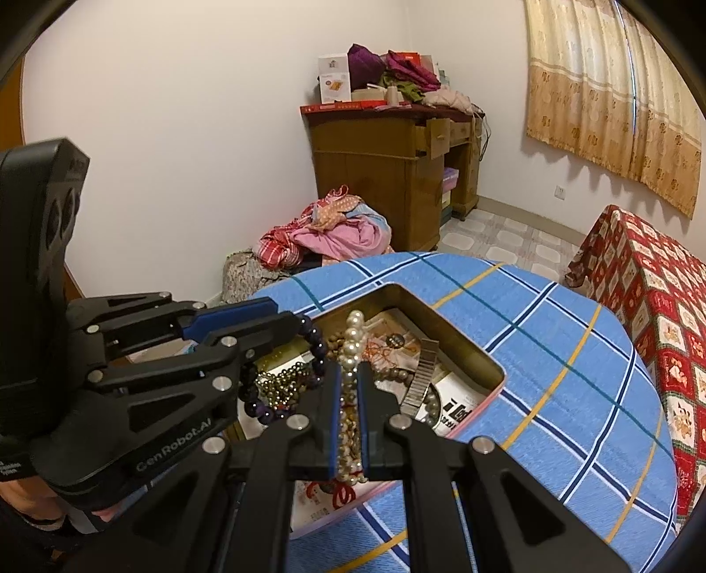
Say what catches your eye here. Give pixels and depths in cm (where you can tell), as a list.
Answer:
- open metal tin (463, 348): 21.5 cm
- red patterned cover (662, 318)
- metal watch band (422, 379)
- blue plaid cloth (552, 353): 22.0 cm
- wooden desk (384, 168): 105.2 cm

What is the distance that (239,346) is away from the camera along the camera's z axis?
11.4 cm

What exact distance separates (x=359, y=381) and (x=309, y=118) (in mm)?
1388

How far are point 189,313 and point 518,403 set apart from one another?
0.261 meters

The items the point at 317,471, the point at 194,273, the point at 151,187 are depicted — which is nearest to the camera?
the point at 317,471

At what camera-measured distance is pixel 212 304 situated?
1.139 metres

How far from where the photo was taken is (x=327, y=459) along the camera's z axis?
0.218 feet

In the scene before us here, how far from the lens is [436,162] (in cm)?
106.9

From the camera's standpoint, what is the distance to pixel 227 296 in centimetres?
111.6

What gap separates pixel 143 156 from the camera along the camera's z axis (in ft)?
2.147

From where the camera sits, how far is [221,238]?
1.081 m

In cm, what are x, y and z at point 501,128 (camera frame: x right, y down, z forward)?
(113.3, -124.6, 142.1)

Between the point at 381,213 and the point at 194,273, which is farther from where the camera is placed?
the point at 381,213

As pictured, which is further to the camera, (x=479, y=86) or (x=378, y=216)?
(x=479, y=86)

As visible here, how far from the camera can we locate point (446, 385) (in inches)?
8.72

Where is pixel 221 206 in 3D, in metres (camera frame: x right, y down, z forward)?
(-0.523, -0.401, 1.017)

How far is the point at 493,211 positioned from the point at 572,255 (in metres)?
0.740

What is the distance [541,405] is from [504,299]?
14.2 centimetres
